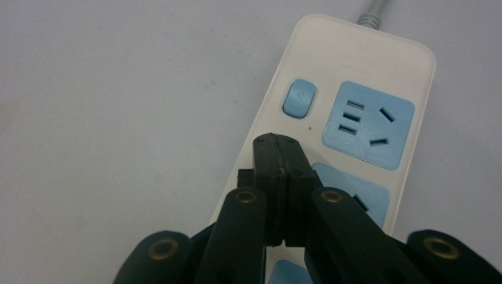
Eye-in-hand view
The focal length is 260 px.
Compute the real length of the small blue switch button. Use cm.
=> 1.9
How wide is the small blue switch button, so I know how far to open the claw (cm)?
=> 1.1
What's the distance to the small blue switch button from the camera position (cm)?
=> 11.8
